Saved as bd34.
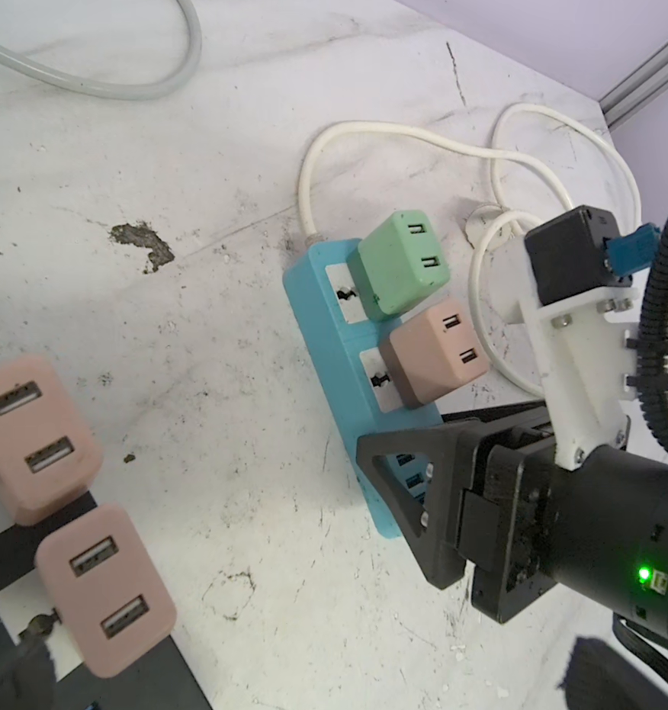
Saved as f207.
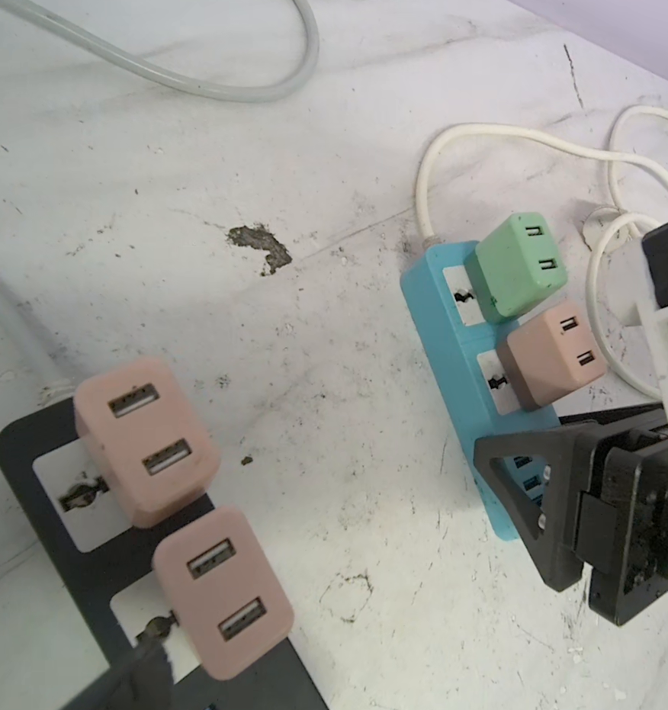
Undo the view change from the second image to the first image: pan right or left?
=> Left
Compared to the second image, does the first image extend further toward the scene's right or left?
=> Right
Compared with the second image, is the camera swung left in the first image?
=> No
